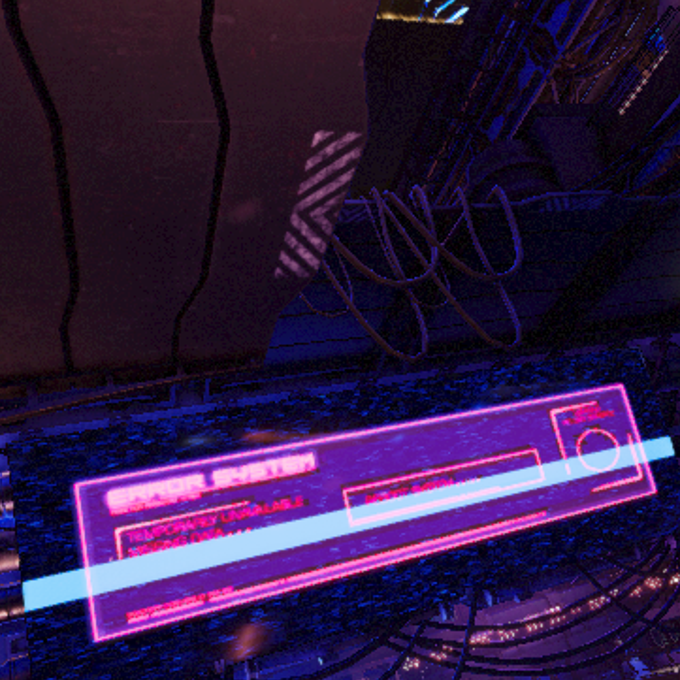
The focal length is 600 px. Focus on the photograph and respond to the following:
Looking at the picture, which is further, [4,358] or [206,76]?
[4,358]

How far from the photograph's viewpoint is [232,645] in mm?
9937

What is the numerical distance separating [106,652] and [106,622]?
0.45 m

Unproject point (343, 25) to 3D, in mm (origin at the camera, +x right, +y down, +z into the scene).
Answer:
(5, -1567, 3112)

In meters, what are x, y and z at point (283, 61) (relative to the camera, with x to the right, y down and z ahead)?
(-0.31, -1.43, 3.17)

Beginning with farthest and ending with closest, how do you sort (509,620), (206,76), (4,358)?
(509,620) → (4,358) → (206,76)

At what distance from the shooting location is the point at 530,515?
12.8 meters

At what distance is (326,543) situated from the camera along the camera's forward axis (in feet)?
36.3

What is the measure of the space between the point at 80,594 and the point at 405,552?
233 inches

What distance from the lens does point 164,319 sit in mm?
4654

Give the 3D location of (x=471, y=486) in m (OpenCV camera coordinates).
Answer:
(2.66, 3.06, 12.51)

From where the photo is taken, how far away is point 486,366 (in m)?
14.1

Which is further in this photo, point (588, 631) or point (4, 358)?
point (588, 631)

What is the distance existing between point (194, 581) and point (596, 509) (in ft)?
28.8

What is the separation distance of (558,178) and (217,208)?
2080 cm

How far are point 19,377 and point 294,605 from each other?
755cm

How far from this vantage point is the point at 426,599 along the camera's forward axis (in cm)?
1144

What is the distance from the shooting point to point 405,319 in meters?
12.2

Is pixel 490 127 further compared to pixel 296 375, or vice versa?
pixel 490 127

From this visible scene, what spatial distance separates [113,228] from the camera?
374 cm

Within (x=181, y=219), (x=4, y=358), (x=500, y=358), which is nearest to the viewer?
(x=181, y=219)

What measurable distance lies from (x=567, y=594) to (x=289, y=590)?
32615 millimetres

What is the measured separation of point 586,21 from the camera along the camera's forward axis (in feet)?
129
